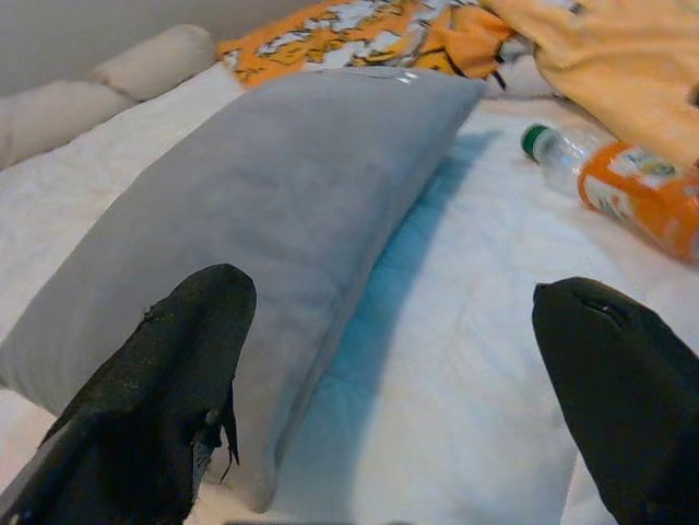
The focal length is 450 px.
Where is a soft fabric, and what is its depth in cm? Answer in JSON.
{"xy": [180, 44], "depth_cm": 101.9}
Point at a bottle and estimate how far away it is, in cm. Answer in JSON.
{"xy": [619, 179], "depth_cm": 31.8}
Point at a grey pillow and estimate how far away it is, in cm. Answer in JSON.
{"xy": [292, 188], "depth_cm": 28.1}
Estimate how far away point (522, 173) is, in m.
0.41
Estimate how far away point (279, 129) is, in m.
0.31
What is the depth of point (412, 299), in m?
0.35
